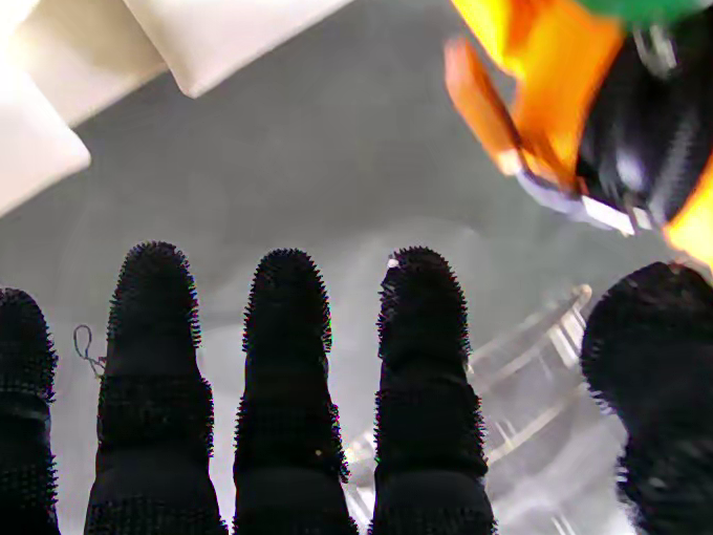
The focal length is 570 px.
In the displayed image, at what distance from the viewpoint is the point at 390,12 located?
681 mm

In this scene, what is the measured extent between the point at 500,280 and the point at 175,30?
47.6cm

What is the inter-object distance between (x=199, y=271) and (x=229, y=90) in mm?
201

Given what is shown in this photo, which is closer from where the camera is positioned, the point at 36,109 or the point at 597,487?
the point at 36,109

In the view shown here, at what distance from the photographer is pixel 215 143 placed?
1.984 ft

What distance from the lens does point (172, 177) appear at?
588 mm

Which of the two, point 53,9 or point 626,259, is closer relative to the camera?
point 53,9

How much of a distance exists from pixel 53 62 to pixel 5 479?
1.928 ft

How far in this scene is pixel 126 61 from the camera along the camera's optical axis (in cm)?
57.3

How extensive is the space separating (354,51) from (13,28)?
36.7 centimetres

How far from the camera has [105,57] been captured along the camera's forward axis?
565 mm

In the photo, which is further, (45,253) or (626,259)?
(626,259)

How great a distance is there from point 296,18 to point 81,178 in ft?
0.974

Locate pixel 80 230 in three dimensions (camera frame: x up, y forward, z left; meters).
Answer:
(0.038, 0.554, 0.284)

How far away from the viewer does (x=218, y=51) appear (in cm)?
60.5

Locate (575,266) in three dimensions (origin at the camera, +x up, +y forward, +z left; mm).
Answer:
(1, 769, -271)

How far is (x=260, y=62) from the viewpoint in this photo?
2.056 ft

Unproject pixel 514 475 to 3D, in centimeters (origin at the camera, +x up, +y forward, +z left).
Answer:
(-25.2, 73.3, -18.7)

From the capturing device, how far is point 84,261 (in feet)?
1.821

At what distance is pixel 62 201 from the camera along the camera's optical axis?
1.800 ft

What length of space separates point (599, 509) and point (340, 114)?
586mm
